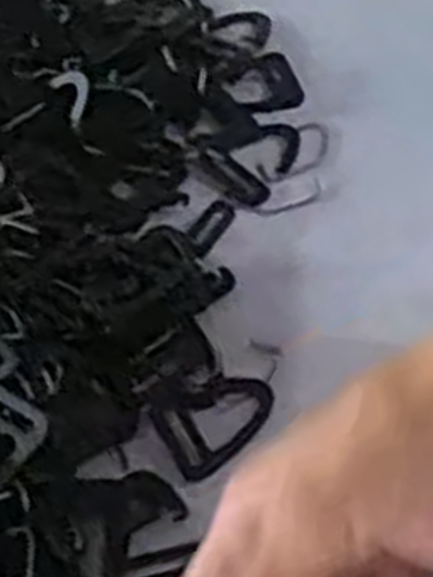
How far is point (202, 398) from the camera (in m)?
0.445
